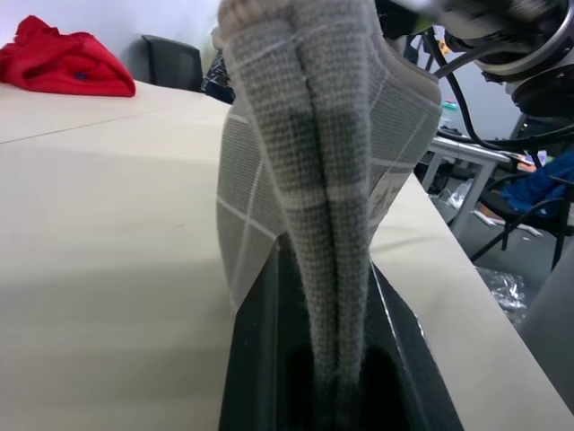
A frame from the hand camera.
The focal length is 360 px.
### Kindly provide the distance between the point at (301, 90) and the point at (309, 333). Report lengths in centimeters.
4 centimeters

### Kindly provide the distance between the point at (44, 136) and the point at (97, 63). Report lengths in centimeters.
27 centimeters

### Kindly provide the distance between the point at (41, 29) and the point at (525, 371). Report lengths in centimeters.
69 centimeters

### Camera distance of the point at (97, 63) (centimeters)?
54 centimeters

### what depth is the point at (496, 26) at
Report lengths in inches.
9 inches

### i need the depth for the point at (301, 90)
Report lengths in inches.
2 inches

